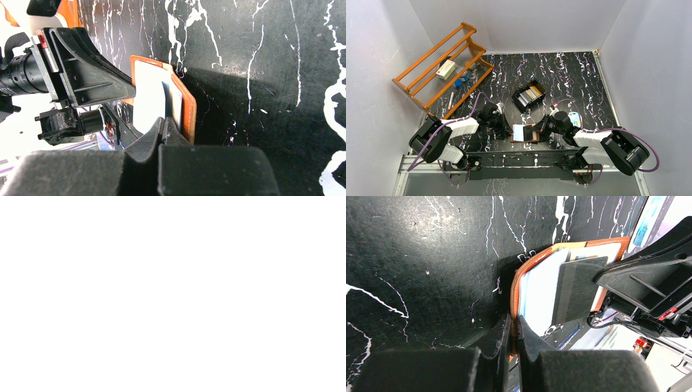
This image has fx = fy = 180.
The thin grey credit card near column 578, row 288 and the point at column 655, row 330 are 29.2cm apart.
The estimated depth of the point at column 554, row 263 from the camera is 15.3cm.
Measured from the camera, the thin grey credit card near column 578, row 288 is 18.8cm away.
